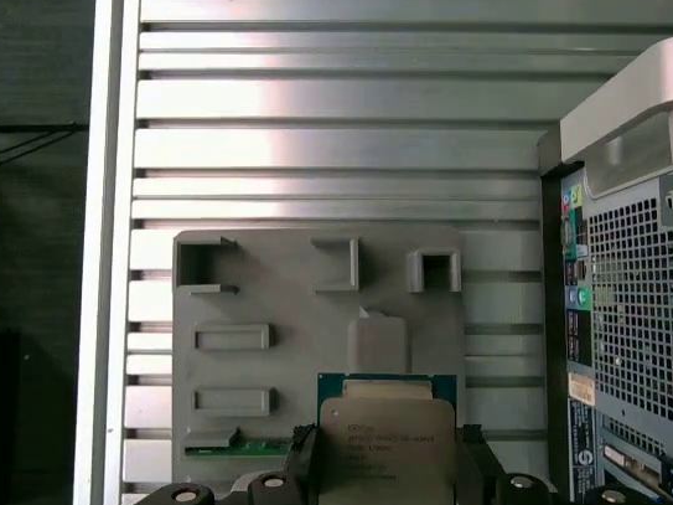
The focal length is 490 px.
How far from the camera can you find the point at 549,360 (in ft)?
1.15

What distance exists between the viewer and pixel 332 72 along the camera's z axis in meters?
0.39

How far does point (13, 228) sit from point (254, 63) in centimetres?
115.5

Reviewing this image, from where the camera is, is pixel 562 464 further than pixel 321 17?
No

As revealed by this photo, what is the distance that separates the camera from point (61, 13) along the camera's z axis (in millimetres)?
1312

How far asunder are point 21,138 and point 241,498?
1345 millimetres

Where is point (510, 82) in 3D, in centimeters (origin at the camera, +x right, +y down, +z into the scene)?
(13.8, -13.5, 38.2)

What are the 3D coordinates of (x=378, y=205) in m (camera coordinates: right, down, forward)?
(0.033, -0.036, 0.380)

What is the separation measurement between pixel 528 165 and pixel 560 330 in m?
0.13

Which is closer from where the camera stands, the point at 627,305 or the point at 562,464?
the point at 627,305

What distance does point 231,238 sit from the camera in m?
0.38

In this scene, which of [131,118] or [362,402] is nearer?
[362,402]

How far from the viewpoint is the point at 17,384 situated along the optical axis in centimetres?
122.6

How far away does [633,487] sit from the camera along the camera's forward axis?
0.29 metres

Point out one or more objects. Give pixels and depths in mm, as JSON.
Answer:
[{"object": "cpu", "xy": [387, 444], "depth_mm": 152}, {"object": "grey fixture", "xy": [273, 309], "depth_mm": 371}]

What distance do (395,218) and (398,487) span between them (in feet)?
0.82

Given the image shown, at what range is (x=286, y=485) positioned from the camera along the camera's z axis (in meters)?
0.11

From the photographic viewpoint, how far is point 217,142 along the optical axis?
39.0cm
